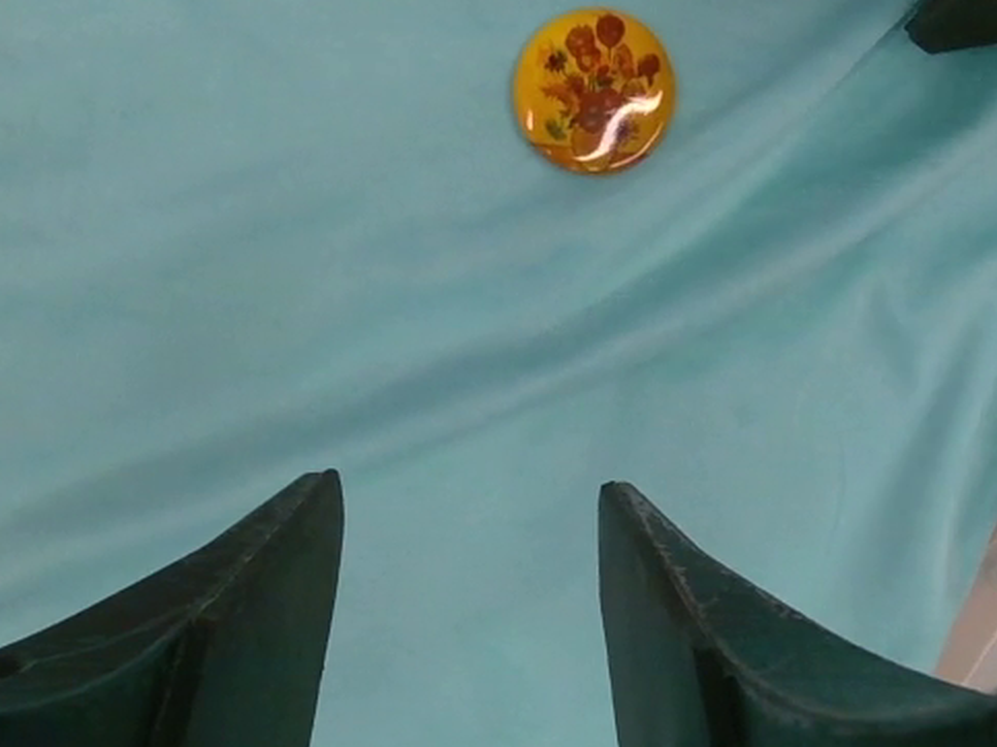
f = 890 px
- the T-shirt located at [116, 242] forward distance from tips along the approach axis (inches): 4.1
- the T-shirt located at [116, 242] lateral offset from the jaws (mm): left: 102
